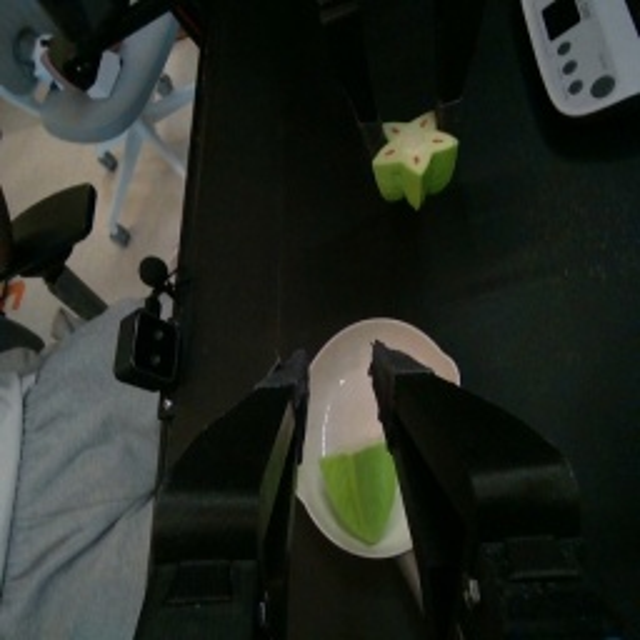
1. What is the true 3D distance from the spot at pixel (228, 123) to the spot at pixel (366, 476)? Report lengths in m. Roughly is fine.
0.40
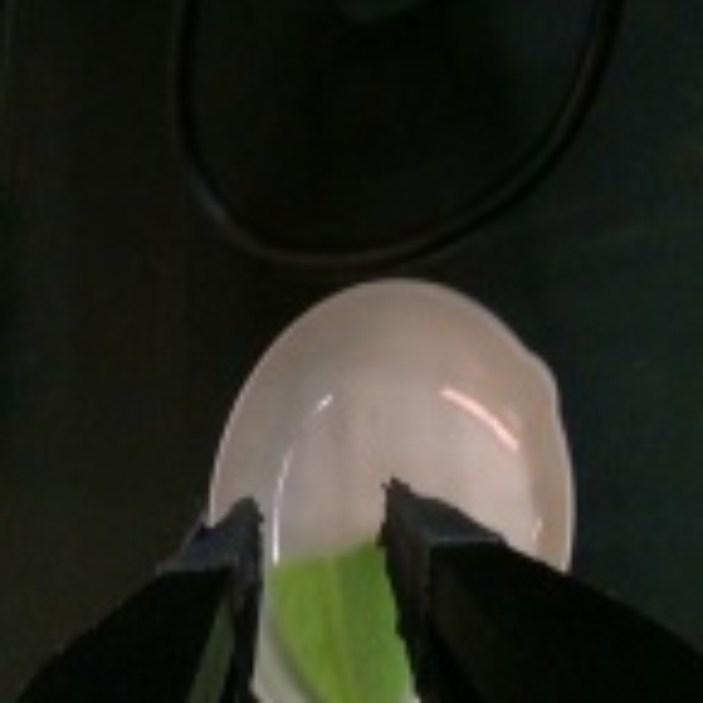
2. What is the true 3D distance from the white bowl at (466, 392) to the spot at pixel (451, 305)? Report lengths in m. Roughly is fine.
0.03
